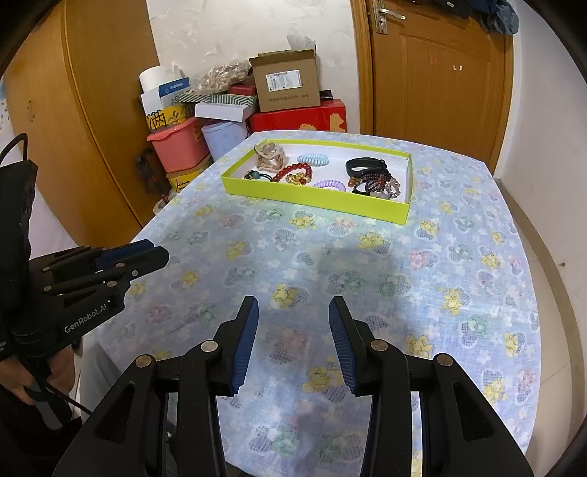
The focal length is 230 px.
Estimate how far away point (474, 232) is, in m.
0.230
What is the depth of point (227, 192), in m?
0.351
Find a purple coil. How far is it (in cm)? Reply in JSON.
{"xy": [331, 182], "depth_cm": 32.3}
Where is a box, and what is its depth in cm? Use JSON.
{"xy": [286, 76], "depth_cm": 68.7}
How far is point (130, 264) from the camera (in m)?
0.138
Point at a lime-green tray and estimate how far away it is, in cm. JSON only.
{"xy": [365, 206], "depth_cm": 25.9}
